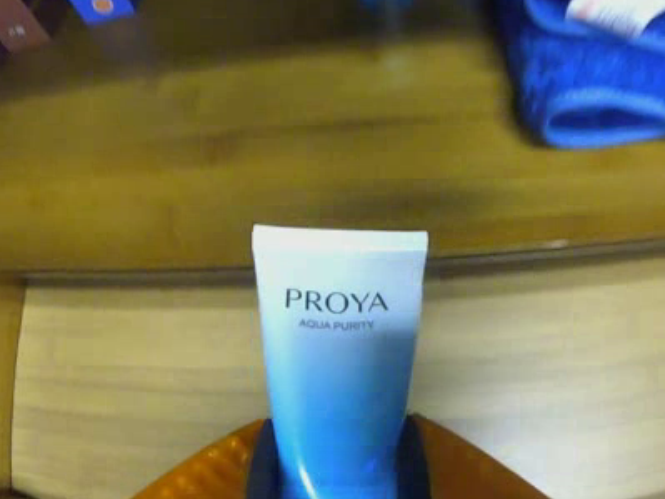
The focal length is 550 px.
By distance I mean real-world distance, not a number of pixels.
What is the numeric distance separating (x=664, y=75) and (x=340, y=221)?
0.470 ft

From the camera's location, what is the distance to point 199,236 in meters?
0.213

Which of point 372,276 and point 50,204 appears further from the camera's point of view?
point 50,204

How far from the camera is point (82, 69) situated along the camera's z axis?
0.274 m

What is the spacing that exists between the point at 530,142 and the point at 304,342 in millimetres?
141

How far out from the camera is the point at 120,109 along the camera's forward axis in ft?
0.829

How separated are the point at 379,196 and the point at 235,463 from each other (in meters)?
0.127

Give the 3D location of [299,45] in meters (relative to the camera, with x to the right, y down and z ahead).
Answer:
(-0.017, -0.114, 0.251)

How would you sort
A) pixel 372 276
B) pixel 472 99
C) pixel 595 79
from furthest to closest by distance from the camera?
pixel 472 99, pixel 595 79, pixel 372 276

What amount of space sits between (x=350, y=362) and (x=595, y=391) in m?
0.197

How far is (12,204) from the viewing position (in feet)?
0.779

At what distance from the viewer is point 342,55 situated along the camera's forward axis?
0.800 ft

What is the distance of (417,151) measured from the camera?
0.705ft

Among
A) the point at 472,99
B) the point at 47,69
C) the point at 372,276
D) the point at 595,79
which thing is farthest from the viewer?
the point at 47,69

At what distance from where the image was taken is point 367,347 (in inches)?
5.06

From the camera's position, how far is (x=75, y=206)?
231 mm

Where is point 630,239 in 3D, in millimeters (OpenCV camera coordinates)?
(113, -3, 186)

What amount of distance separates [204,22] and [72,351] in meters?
0.241

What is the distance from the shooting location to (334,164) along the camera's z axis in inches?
8.58

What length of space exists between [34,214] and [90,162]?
40 mm

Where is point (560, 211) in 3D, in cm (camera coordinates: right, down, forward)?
(8.6, -1.6, 19.4)

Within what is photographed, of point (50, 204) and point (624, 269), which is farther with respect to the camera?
point (624, 269)

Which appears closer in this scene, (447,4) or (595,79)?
(595,79)
